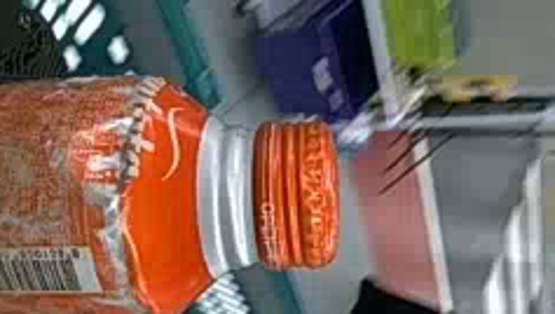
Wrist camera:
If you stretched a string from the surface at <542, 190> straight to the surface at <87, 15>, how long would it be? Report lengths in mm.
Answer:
Best guess: 6868 mm.
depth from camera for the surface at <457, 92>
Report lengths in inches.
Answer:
About 81.2 in from the camera.
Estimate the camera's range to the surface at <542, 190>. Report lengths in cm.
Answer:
About 629.3 cm.
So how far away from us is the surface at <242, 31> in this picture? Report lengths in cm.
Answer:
Roughly 198.4 cm.
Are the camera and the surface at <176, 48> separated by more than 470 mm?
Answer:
no
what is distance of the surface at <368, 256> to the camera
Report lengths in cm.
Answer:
300.6 cm.
